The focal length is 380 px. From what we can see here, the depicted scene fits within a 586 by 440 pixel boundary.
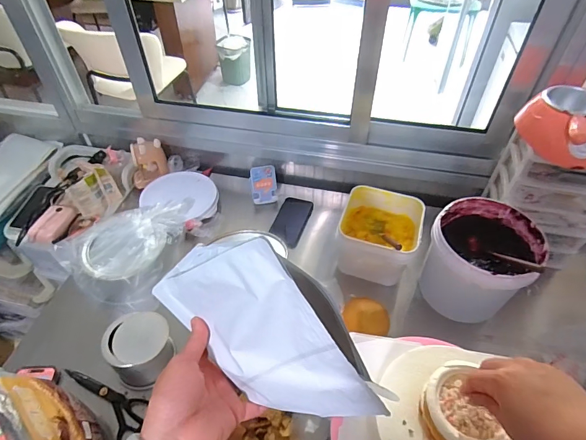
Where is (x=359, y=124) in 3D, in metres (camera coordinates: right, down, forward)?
(0.158, -0.225, 0.899)

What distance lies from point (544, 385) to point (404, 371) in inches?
8.23

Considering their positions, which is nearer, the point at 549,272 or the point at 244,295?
the point at 244,295

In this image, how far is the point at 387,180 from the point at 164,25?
2.11 metres

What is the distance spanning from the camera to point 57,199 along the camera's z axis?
3.255 ft

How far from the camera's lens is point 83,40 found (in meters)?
1.96

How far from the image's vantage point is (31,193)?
106.5 cm

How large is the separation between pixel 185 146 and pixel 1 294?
30.73 inches

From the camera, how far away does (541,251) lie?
0.71 meters

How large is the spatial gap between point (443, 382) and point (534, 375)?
0.416 feet

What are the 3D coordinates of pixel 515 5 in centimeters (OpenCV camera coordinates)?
(98.0, -94.4, 167.6)

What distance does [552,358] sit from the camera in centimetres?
68.6

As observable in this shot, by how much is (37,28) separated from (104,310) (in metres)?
0.69

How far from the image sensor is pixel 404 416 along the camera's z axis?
18.76 inches

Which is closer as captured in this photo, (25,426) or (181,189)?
(25,426)

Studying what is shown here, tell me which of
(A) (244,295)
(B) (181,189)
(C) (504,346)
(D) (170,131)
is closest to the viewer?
(A) (244,295)

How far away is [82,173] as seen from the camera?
3.201 feet

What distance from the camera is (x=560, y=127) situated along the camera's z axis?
2.092 ft

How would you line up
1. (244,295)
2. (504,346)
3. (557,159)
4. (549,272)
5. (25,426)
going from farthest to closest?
(549,272), (504,346), (557,159), (25,426), (244,295)

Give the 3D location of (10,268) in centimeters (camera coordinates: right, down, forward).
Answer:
(-80.4, 13.8, 108.0)

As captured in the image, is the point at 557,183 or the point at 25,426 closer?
the point at 25,426

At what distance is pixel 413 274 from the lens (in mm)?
900

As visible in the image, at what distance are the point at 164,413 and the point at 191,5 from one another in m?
2.70
